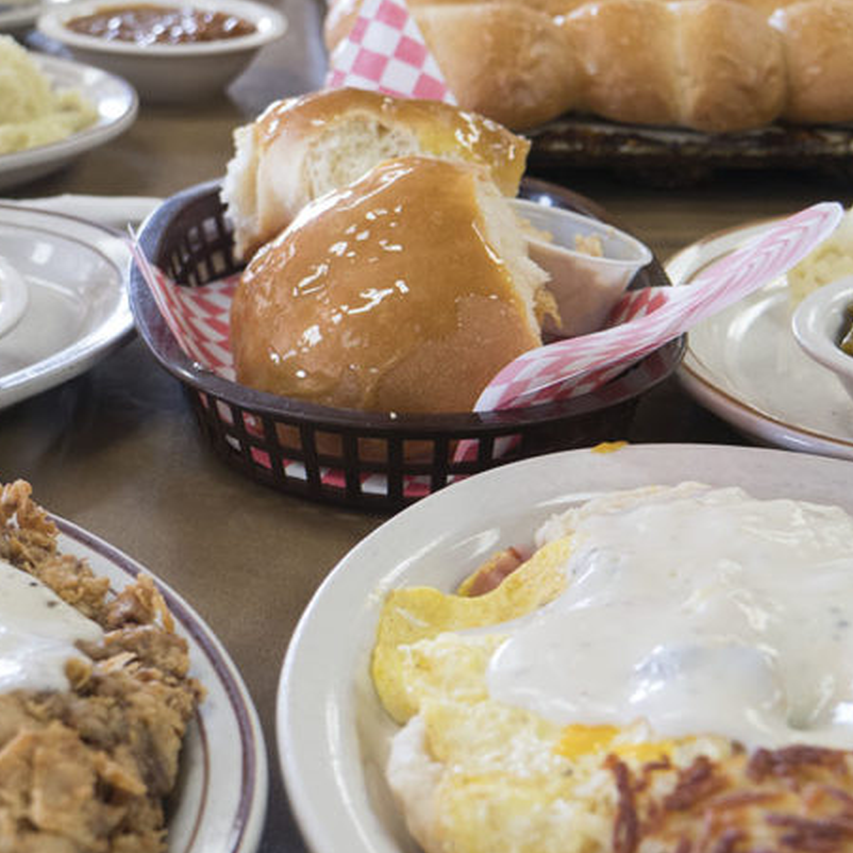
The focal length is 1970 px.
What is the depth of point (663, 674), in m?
0.50
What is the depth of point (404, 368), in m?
0.62
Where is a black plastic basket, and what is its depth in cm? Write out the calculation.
Position in the image: (342, 433)
Edges: (136, 327), (619, 436)
Size in pixels = √((619 - 136)² + (436 - 327)²) = 495 px
Physical size ≈ 15.7 cm
Depth = focal length · physical size / size in pixels = 1970 · 15.7 / 495 = 62.5 cm
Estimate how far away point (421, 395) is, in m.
0.62
